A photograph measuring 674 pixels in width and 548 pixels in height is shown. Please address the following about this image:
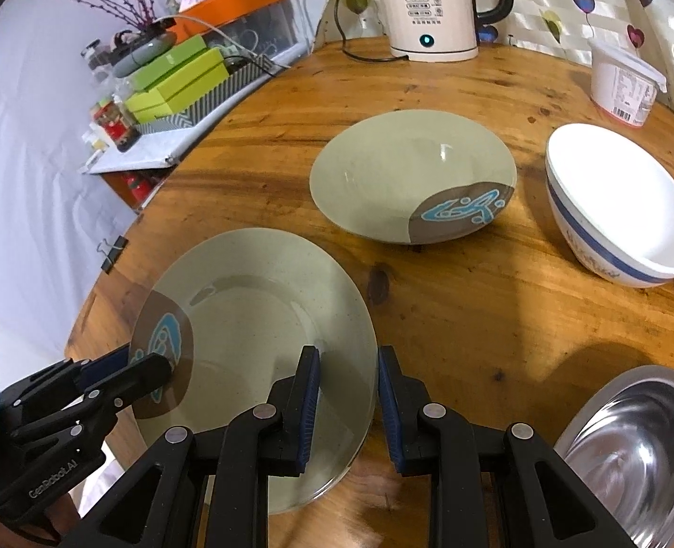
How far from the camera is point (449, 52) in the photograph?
1.012ft

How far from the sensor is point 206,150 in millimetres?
338

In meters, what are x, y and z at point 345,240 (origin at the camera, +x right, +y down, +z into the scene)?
(0.006, -0.022, 0.195)

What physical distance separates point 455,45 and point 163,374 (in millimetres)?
494

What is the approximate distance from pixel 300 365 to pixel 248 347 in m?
0.052

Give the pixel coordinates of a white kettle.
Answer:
(430, 9)

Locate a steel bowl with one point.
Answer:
(639,451)

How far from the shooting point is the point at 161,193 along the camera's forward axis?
0.320m

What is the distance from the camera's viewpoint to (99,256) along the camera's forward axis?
85.3 centimetres

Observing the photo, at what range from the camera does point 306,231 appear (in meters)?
0.208

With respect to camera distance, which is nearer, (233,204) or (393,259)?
(393,259)

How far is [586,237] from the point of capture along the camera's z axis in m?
0.096

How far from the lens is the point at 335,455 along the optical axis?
0.335ft

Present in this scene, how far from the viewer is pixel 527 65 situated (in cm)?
28.7

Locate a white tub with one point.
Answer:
(625, 80)

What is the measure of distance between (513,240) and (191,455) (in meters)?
0.195

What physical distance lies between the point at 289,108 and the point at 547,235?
0.325 m

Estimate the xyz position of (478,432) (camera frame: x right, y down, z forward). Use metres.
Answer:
(0.041, 0.046, 0.068)

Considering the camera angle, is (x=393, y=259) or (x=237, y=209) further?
(x=237, y=209)

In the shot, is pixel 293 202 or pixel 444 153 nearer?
pixel 444 153
